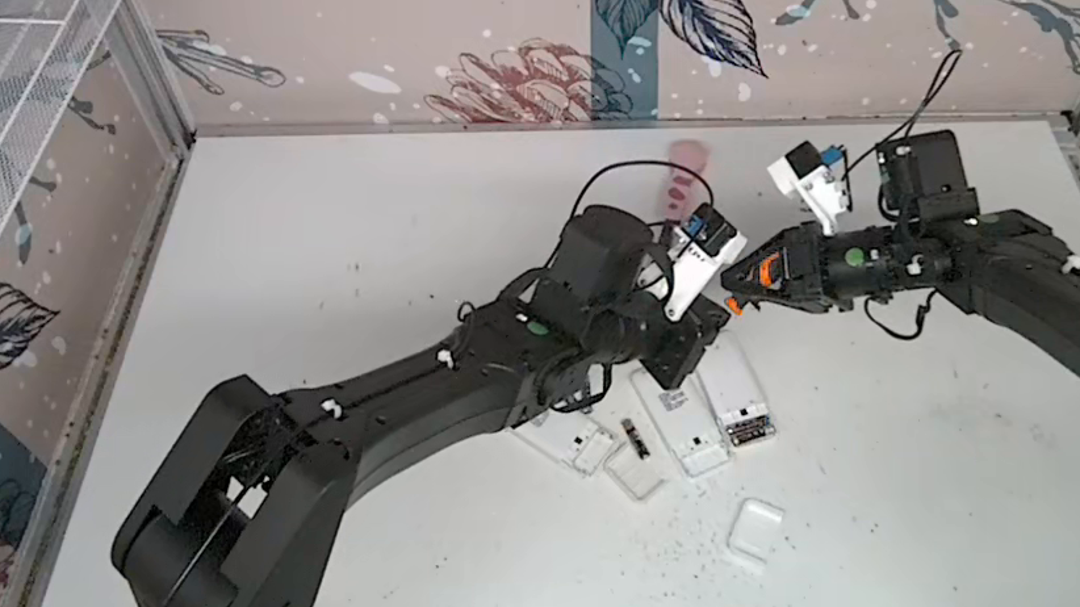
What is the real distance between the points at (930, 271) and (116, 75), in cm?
95.9
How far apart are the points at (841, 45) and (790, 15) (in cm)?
8.6
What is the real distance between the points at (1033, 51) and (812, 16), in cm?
29.3
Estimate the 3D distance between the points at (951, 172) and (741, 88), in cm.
51.2
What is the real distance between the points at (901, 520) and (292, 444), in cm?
62.7
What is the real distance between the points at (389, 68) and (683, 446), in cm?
60.7
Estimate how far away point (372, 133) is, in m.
1.267
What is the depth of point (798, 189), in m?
0.848
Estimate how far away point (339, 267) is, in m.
1.100
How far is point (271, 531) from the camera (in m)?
0.469
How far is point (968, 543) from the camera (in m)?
0.891
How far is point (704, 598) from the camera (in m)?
0.858
